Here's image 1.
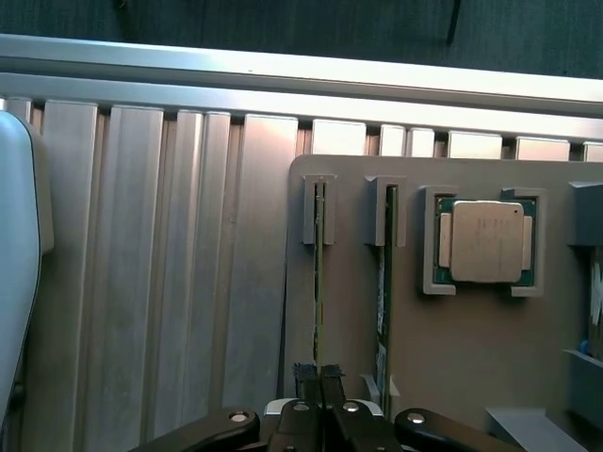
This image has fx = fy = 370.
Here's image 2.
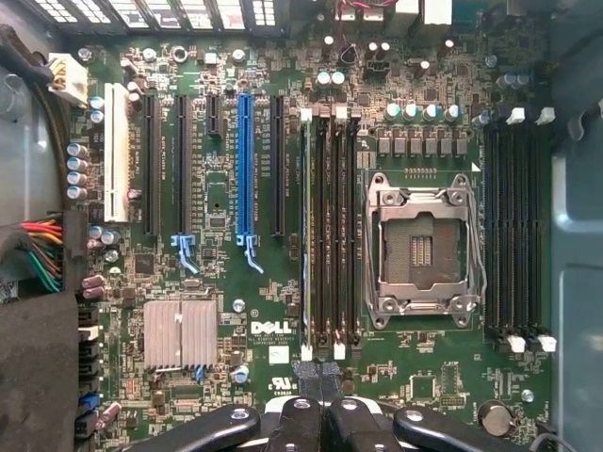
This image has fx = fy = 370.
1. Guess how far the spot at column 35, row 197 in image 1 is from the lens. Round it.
Approximately 0.18m
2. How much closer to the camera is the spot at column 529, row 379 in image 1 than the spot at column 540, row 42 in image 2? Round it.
0.05m
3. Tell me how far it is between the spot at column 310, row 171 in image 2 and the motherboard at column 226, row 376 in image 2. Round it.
Approximately 0.15m
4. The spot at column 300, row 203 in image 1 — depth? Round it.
Approximately 0.21m
